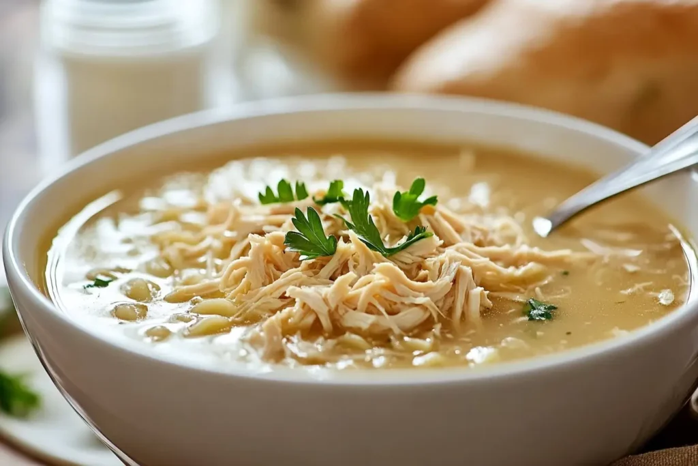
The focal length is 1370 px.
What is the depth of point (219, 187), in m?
0.388
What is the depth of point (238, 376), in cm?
26.3
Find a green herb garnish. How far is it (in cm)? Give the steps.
Location: (371, 228)
Opposite edges: (342, 205), (408, 246)
Span in the image = √((408 - 342)² + (246 - 205)²) = 78 px
Physical span ≈ 1.8 cm
Depth = focal length · physical span / span in the image = 1370 · 1.8 / 78 = 31.6 cm
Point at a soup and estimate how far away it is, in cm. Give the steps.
Location: (364, 258)
Opposite edges: (51, 258), (686, 263)
Span in the image = √((686 - 51)² + (263 - 258)²) = 635 px
Physical span ≈ 15.1 cm
Depth = focal length · physical span / span in the image = 1370 · 15.1 / 635 = 32.6 cm
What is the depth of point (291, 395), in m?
0.263
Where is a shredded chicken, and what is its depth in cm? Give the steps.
Location: (354, 273)
Opposite edges: (176, 269), (592, 259)
Span in the image = √((592 - 176)² + (269 - 259)²) = 416 px
Physical span ≈ 9.5 cm
Depth = focal length · physical span / span in the image = 1370 · 9.5 / 416 = 31.3 cm
